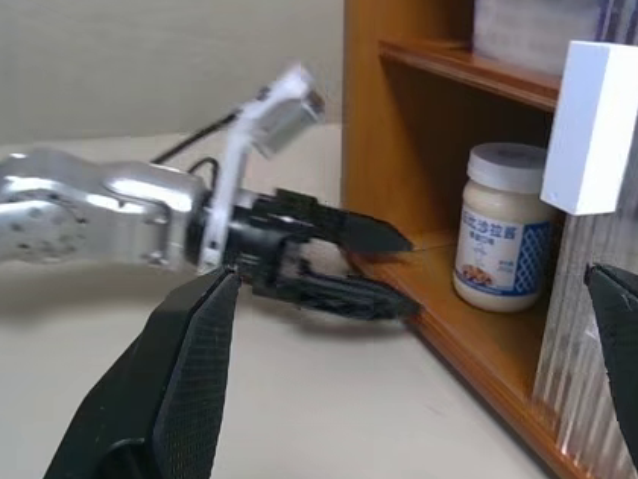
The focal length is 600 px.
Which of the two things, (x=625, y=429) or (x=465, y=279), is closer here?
(x=625, y=429)

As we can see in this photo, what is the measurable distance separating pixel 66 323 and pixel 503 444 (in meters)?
0.274

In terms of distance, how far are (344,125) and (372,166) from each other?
34 mm

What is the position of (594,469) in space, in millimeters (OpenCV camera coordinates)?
(118, 98, 245)

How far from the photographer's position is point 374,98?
389 millimetres

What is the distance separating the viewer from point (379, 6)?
0.367m

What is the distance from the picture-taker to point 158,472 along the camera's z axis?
0.070m

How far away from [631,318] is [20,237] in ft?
1.006

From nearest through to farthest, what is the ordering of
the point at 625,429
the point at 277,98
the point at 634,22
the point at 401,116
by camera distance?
the point at 625,429 < the point at 634,22 < the point at 277,98 < the point at 401,116

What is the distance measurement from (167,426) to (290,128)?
0.251 m

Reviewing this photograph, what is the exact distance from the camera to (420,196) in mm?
425

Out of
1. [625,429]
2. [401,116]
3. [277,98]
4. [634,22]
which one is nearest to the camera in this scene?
[625,429]

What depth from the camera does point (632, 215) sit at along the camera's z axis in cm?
20.3

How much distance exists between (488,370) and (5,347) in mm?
279

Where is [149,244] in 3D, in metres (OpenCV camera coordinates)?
(-0.092, 0.002, 0.333)

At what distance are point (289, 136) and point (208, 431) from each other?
239 mm

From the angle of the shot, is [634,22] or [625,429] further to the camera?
[634,22]

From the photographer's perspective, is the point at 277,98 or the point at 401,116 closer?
the point at 277,98

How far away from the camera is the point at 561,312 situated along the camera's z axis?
0.249 metres

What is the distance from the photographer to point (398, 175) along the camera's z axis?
0.414 metres

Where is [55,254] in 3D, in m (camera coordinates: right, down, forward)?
(-0.141, 0.008, 0.331)

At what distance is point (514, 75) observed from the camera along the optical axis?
27.4cm

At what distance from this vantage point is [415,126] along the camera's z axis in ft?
1.327
